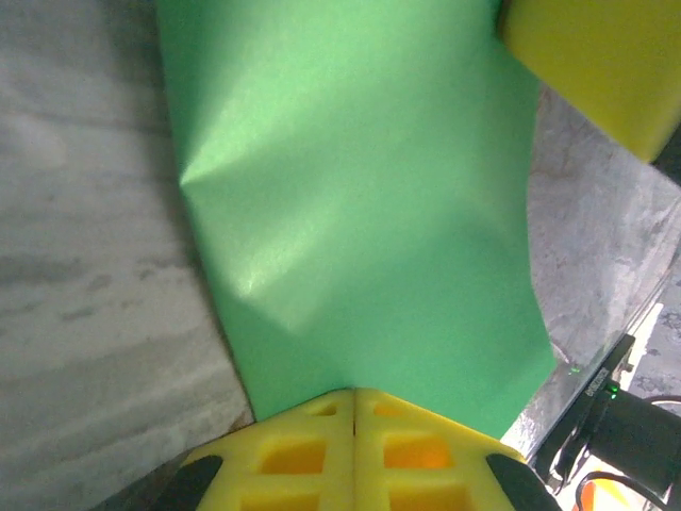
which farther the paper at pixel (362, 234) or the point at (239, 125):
The paper at pixel (362, 234).
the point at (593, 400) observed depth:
33.5 centimeters.
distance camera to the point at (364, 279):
8.1 centimeters.
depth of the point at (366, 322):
8.6 centimeters.
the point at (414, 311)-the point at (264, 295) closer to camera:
The point at (264, 295).
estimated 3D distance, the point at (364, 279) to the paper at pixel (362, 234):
1.0 centimeters.
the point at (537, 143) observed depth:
11.8 centimeters.
